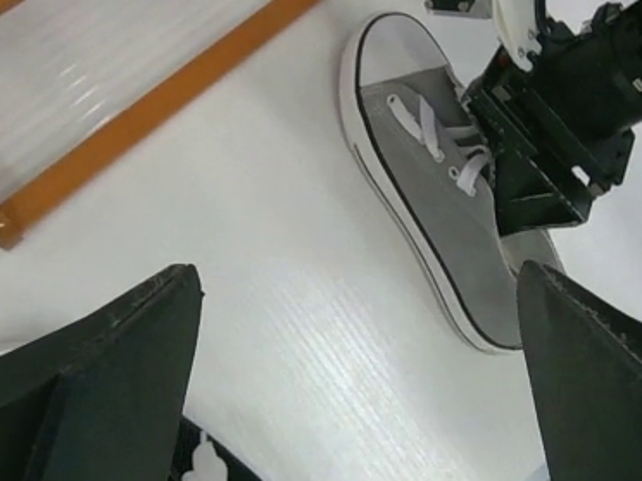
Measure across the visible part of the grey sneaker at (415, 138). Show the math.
Actual span ≈ 25.2 cm
Edges: (363, 26), (513, 348)
Span in pixels = √((513 - 363)² + (348 - 26)²) = 355 px
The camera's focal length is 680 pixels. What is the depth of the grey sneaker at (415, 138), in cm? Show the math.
Depth = focal length · actual span / span in pixels = 680 · 25.2 / 355 = 48.3 cm
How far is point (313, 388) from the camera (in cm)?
41.9
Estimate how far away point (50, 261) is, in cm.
39.4
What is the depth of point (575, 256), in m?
0.512
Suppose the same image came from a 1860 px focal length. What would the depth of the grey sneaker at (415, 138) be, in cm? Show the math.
Depth = focal length · actual span / span in pixels = 1860 · 25.2 / 355 = 132.0 cm
